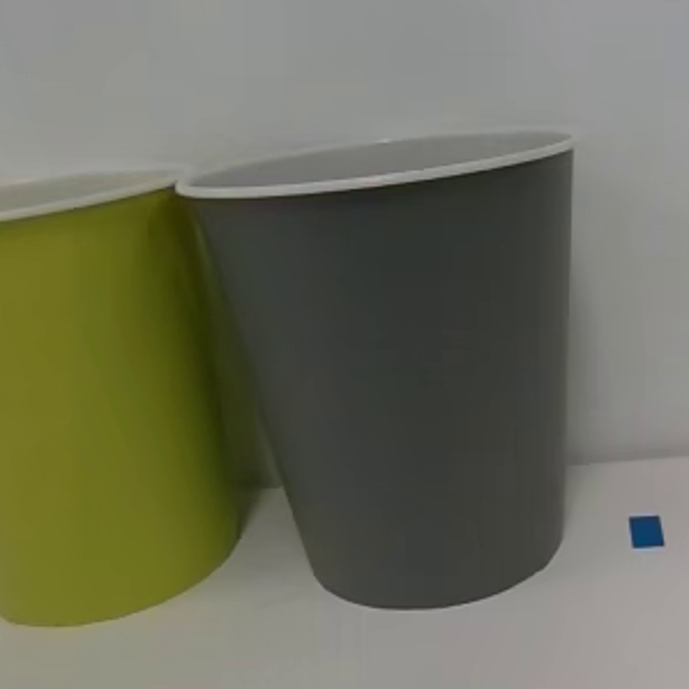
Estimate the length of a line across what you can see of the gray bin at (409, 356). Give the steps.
Actual size ≈ 28.0 cm
Edge pixels: (373, 143), (423, 606)
Size in pixels = √((423 - 373)² + (606 - 143)²) = 466 px
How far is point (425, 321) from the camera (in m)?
0.412
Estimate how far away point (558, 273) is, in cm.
45.6
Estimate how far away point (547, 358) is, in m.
0.467
